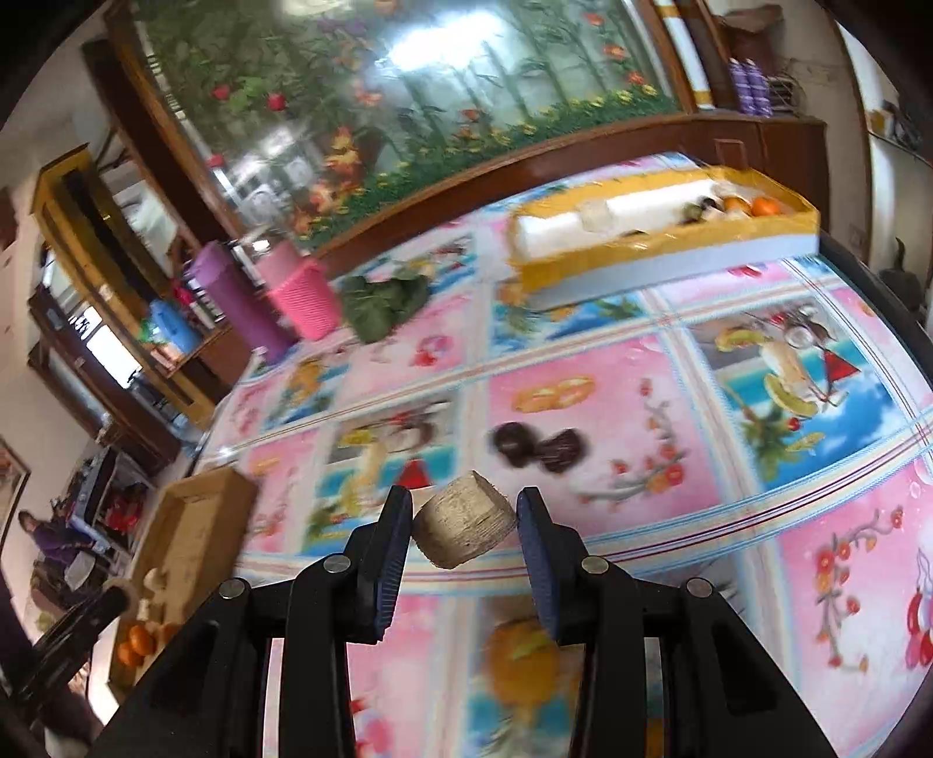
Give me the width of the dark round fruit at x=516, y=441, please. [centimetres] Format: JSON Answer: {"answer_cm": 2.5}
